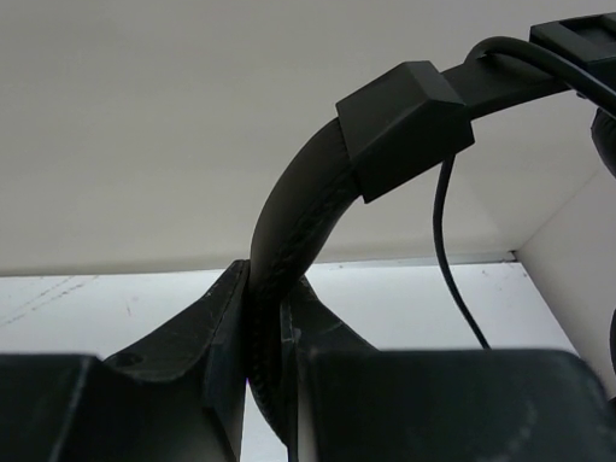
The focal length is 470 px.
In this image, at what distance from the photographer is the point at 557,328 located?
3.068 ft

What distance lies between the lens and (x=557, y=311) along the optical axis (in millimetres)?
991

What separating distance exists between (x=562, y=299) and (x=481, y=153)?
0.420 m

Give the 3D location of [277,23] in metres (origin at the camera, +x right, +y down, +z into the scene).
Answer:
(-0.032, -0.219, 0.490)

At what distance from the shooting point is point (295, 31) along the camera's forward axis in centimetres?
50.4

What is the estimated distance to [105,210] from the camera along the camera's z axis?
0.630m

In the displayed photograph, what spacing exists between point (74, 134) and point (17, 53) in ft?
0.350

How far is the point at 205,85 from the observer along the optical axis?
1.715 feet

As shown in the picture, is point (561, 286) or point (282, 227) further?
point (561, 286)

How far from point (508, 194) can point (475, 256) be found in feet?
0.576

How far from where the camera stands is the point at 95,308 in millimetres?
685

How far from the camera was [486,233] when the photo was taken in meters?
0.982

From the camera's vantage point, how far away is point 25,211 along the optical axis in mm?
593

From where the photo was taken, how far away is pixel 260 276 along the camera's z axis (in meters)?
0.110

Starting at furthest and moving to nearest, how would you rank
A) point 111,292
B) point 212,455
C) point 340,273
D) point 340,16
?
point 340,273 → point 111,292 → point 340,16 → point 212,455

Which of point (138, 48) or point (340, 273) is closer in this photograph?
point (138, 48)

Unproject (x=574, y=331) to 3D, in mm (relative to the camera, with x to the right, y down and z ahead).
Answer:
(530, 199, 953)

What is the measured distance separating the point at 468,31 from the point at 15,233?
640 mm

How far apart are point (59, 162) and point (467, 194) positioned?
2.141ft

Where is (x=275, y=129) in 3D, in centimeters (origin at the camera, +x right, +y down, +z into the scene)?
(-4.2, -13.0, 60.4)

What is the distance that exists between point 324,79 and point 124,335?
451 mm

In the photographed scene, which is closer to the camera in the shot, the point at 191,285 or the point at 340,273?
the point at 191,285

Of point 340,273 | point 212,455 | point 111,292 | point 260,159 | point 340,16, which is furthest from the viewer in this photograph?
point 340,273
